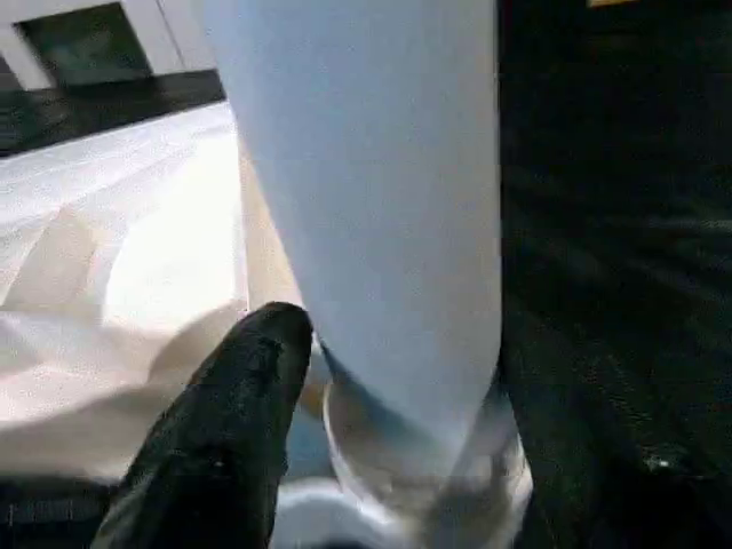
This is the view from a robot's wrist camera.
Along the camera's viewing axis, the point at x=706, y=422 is 14.9 cm out.
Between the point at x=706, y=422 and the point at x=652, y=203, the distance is 13.1 cm.
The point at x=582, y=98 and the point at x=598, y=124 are 4.6 cm apart.
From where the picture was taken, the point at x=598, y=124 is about 31.3 cm away.
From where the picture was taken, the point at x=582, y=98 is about 34.6 cm away.
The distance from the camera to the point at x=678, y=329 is 17.6 cm.
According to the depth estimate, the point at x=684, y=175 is 25.0 cm from the camera.
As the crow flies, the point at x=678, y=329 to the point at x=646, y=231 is 6.5 cm.
